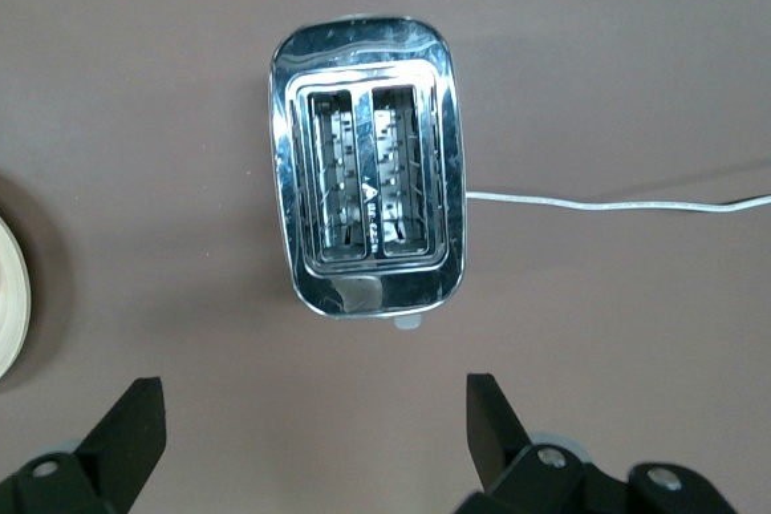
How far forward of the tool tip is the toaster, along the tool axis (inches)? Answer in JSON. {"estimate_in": 10.6}
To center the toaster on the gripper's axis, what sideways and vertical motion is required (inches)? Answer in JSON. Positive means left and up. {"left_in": -1.1, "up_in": 2.2}
